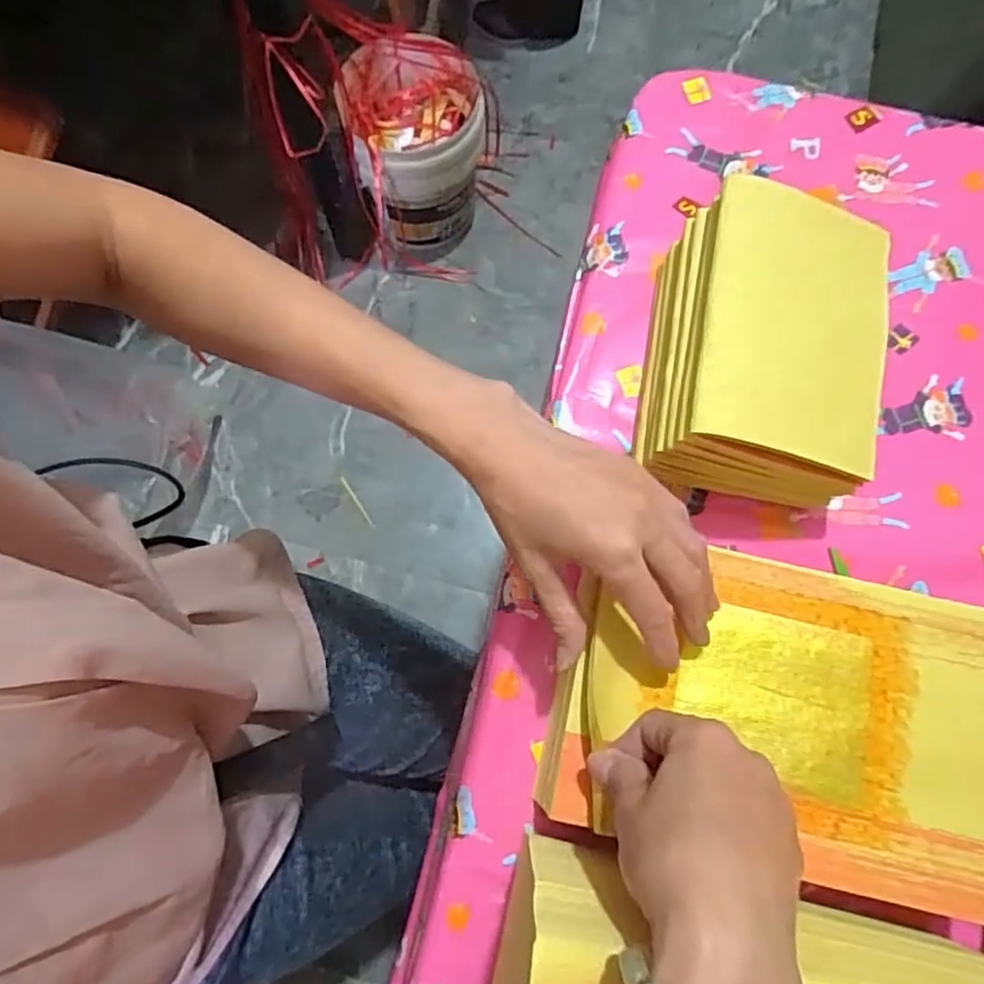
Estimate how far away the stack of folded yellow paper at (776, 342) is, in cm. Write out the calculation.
Endpoints: (759, 178), (759, 501)
Actual span ≈ 19.9 cm
Apparent span = 501 − 178 = 323 px
Focal length ≈ 660 px
Distance from the camera = focal length × actual span / apparent span = 660 × 19.9 / 323 = 40.7 cm
